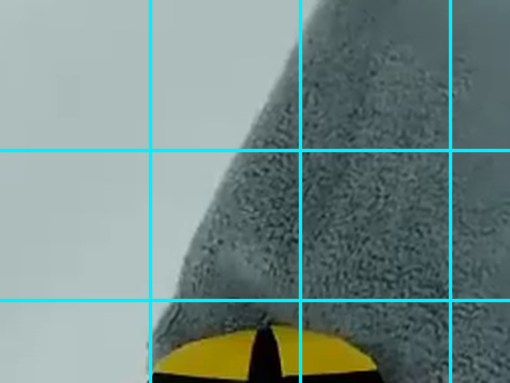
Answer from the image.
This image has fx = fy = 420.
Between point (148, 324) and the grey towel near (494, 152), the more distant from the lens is point (148, 324).
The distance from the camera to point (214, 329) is 5 in.
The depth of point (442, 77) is 5 in.
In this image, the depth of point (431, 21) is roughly 6 in.
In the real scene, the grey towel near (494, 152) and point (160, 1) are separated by 7 in, point to point.
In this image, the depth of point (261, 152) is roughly 5 in.
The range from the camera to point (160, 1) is 8 in.
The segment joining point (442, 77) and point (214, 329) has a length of 4 in.
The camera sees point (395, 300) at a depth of 4 in.
